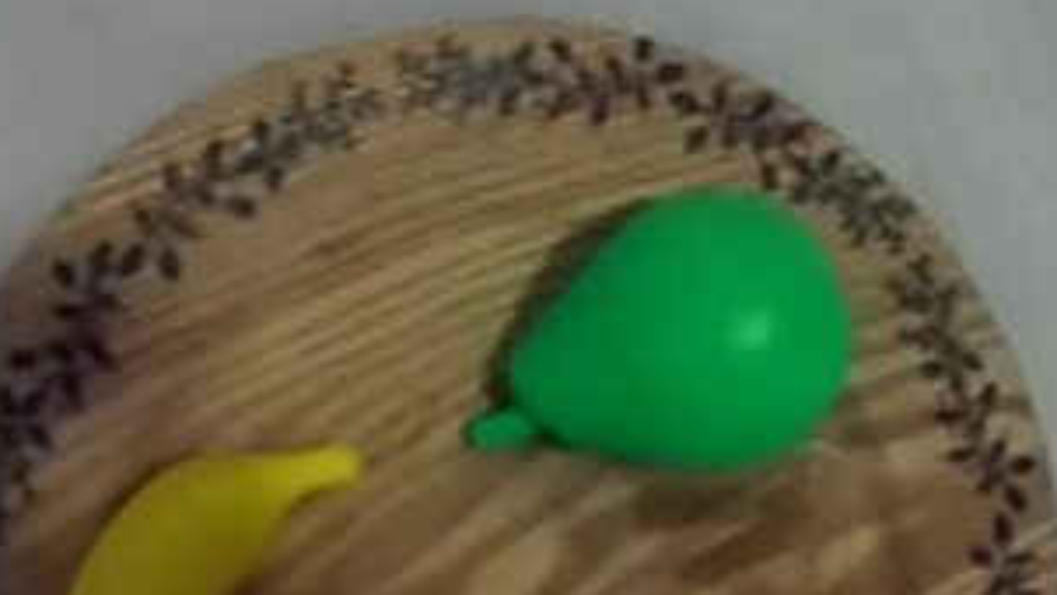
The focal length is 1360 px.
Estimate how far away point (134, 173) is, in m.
0.33
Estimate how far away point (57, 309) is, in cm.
31.9
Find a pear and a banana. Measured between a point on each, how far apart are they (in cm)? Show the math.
Pear: at (687, 355), depth ≈ 32.7 cm
Banana: at (180, 544), depth ≈ 30.3 cm
Gap in the image plane ≈ 12.8 cm
Depth gap = 32.7 − 30.3 = 2.4 cm
Total distance = √(gap in the image plane² + depth gap²) = √(12.8² + 2.4²) = 13.0 cm
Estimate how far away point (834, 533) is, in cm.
39.5
